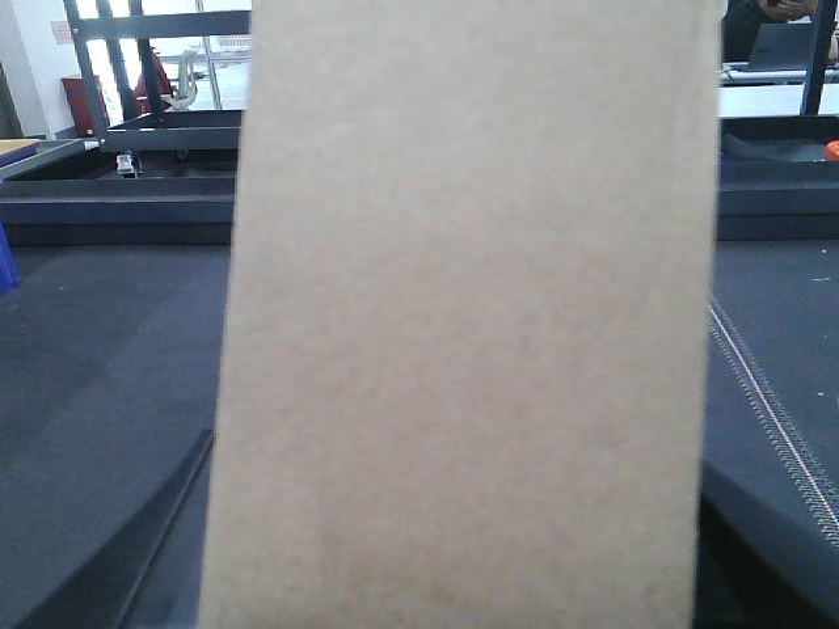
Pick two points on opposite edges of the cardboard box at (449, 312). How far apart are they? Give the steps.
Actual size ≈ 5.7 cm
Edges: (228, 300), (706, 328)
Size in pixels = √((706 - 228)² + (328 - 300)²) = 479 px
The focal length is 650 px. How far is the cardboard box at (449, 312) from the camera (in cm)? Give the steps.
Distance from the camera = focal length × actual size / size in pixels = 650 × 5.7 / 479 = 7.7 cm
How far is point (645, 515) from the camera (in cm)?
7.5
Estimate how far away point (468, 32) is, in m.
0.077
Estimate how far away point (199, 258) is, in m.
0.992
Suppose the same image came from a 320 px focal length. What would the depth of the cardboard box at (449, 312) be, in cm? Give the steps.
Distance from the camera = focal length × actual size / size in pixels = 320 × 5.7 / 479 = 3.8 cm
